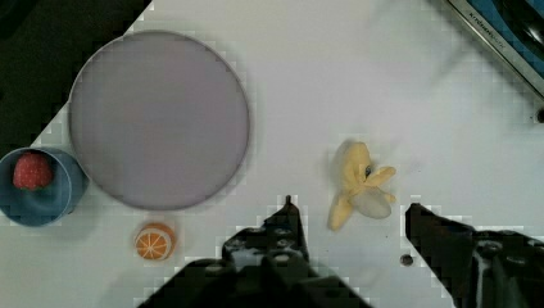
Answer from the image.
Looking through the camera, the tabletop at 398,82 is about 57.2 centimetres away.
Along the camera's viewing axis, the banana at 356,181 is 54.7 centimetres out.
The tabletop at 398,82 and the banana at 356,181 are 15.7 centimetres apart.
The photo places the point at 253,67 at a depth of 55.8 centimetres.
